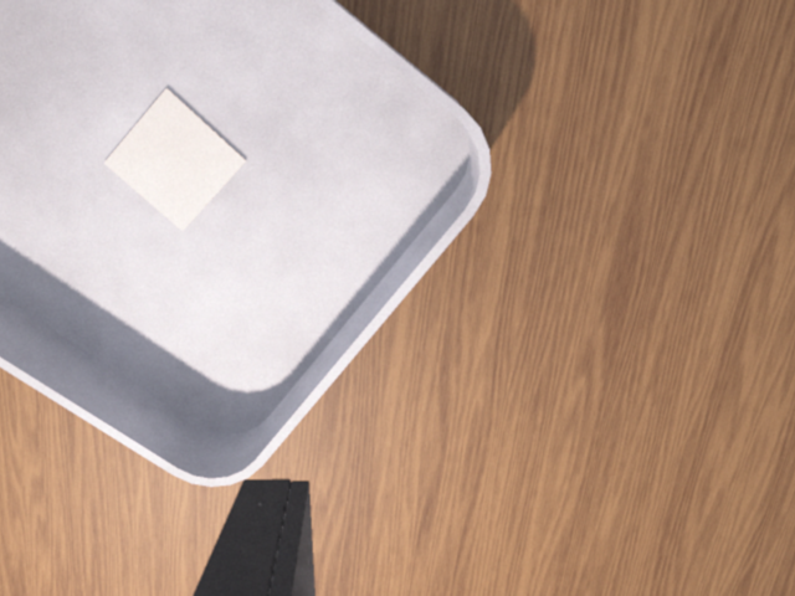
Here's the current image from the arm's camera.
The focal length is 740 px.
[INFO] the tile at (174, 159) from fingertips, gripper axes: Left: 5.4 in, up: 0.5 in, forward: 11.1 in.
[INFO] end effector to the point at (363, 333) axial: 9.4 in.
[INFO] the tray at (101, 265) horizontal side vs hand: Left.
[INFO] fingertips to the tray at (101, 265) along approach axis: 11.2 in.
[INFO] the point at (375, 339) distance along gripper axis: 11.3 in.
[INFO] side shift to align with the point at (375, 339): Left: 1.5 in.
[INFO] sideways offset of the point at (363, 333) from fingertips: Left: 1.7 in.
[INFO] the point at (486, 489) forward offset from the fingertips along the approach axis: 11.4 in.
